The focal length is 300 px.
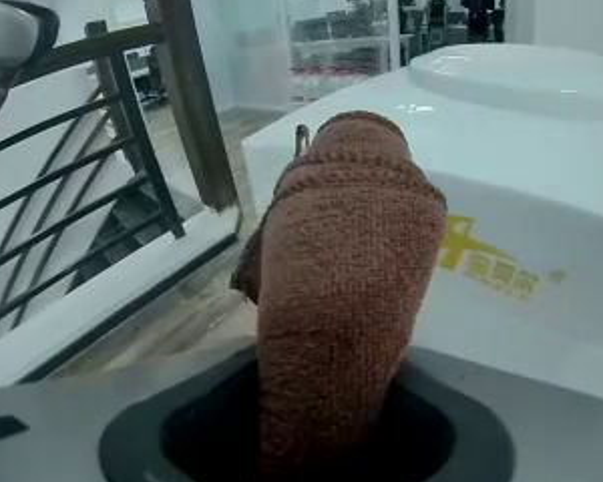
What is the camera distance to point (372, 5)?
211.4 cm

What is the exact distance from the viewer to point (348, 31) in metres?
2.403

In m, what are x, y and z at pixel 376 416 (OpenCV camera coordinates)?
(0.021, 0.050, 0.081)

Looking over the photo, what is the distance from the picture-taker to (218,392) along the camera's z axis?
0.077 metres

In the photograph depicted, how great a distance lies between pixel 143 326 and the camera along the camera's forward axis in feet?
3.899

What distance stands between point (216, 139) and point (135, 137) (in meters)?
0.370

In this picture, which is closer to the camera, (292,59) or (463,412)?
(463,412)

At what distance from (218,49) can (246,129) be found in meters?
1.558

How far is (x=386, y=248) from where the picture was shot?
0.072 m

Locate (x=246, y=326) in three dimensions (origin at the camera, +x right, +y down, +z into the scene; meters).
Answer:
(-0.211, 0.331, 1.160)

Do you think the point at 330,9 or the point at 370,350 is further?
the point at 330,9

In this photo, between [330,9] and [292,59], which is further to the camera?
[292,59]

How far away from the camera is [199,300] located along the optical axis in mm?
1278

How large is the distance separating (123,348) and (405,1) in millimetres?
3757

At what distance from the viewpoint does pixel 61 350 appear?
102.5 centimetres

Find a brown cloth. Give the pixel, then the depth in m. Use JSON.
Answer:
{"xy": [334, 272], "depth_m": 0.071}

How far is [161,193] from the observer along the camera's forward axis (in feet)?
4.079

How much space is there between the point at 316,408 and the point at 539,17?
512 mm
